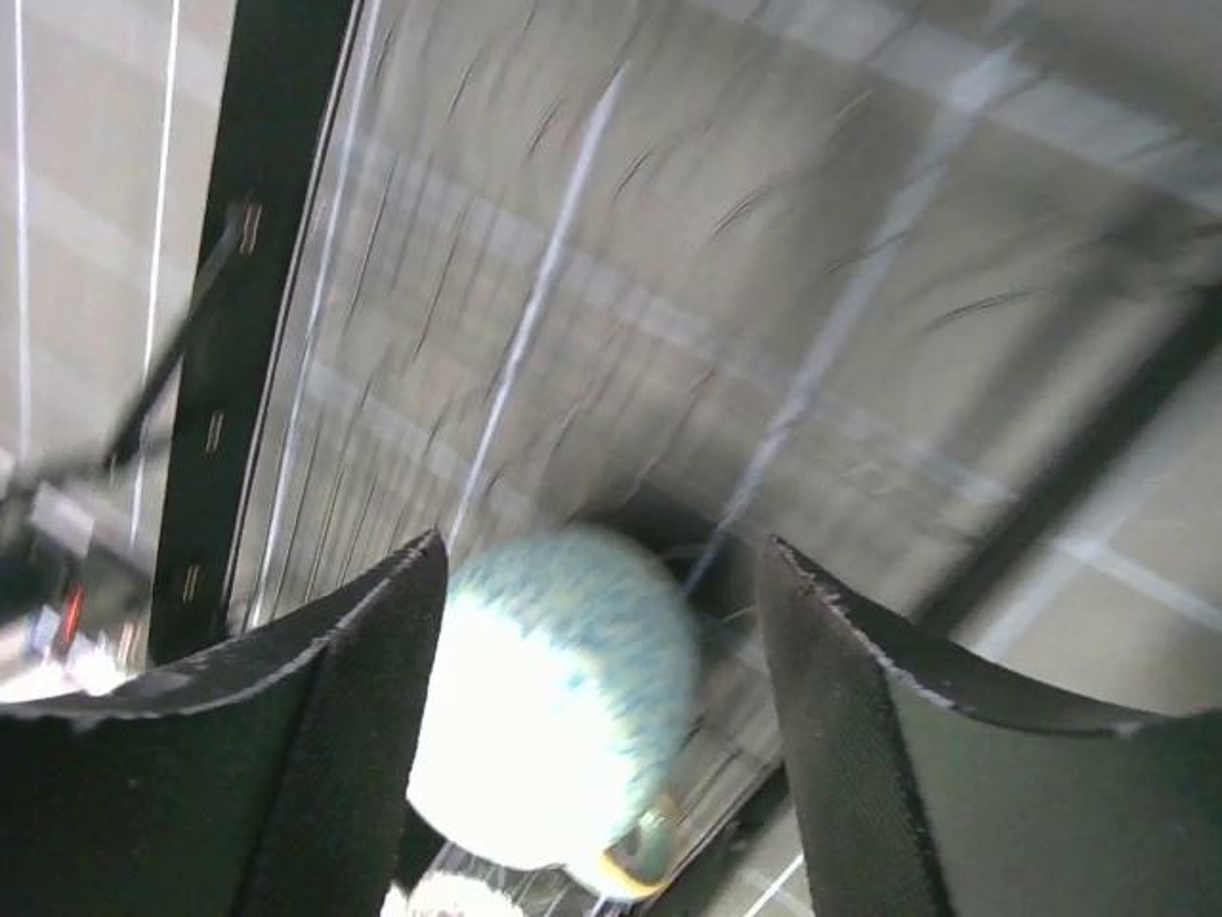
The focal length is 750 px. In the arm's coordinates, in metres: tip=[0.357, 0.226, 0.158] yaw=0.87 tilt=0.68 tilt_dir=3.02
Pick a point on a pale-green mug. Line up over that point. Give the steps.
Pale-green mug: pixel (556, 707)
Going straight down, the gripper lands at: (766, 395)
Gap right in the picture ≈ -0.034 m
Gap up in the picture ≈ -0.077 m
Picture right, in the arm's axes = (cos(yaw), sin(yaw)) = (cos(0.87), sin(0.87)) = (0.645, 0.764)
Picture up, in the arm's axes = (-sin(yaw), cos(yaw)) = (-0.764, 0.645)
Move = gap right × picture right + gap up × picture up = -0.034 × (0.645, 0.764) + (-0.077) × (-0.764, 0.645) = (0.037, -0.076) m
Target = tip + move = (0.357, 0.226) + (0.037, -0.076) = (0.394, 0.150) m
Length of the move = √(0.037² + (-0.076)²) = 0.085 m
Lined up before the move (within 0.02 m)? 0.085 ≥ 0.02, so no
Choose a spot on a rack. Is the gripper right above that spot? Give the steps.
Rack: pixel (512, 363)
Going straight down, the gripper lands at: (766, 395)
Gap right in the picture ≈ -0.108 m
Gap up in the picture ≈ 0.003 m
Picture right, in the arm's axes = (cos(yaw), sin(yaw)) = (cos(0.87), sin(0.87)) = (0.645, 0.764)
Picture up, in the arm's axes = (-sin(yaw), cos(yaw)) = (-0.764, 0.645)
Move = gap right × picture right + gap up × picture up = -0.108 × (0.645, 0.764) + 0.003 × (-0.764, 0.645) = (-0.072, -0.081) m
Target = tip + move = (0.357, 0.226) + (-0.072, -0.081) = (0.285, 0.145) m
Length of the move = √((-0.072)² + (-0.081)²) = 0.108 m
Lined up (within 0.02 m)? 0.108 ≥ 0.02, so no
